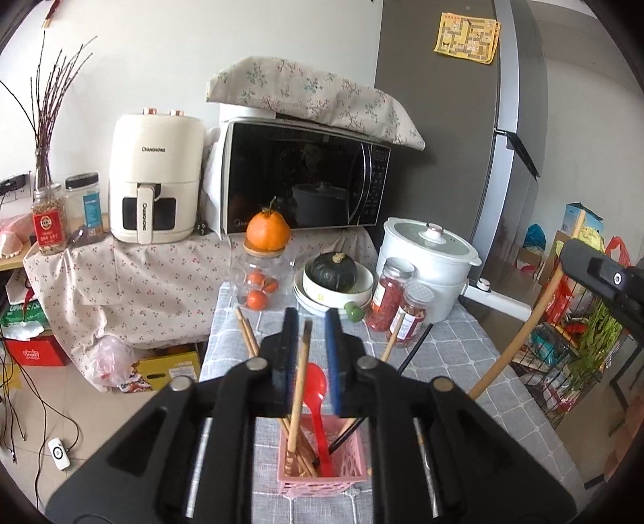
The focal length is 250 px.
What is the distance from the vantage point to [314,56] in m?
0.679

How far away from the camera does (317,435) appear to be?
18.1cm

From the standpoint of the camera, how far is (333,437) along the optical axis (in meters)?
0.205

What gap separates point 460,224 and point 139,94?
1030mm

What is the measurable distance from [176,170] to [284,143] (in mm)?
237

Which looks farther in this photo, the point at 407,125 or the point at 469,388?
the point at 407,125

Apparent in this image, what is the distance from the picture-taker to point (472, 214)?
60.6 cm

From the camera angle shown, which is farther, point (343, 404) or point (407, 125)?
point (407, 125)

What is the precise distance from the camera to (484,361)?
1.271 feet

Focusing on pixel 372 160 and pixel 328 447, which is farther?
pixel 372 160

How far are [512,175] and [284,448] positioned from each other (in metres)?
0.771

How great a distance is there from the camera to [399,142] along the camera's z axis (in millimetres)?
591

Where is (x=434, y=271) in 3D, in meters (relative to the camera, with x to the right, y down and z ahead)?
(0.236, 0.033, 0.430)

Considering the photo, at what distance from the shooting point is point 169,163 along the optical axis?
423mm

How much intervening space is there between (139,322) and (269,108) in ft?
1.777

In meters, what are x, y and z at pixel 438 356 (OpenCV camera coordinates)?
(0.251, 0.201, 0.409)

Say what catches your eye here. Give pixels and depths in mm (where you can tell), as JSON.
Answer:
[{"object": "red spoon", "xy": [317, 395]}, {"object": "checked-cloth bench", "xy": [463, 362], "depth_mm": 391}]

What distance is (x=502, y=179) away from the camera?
19.78 inches
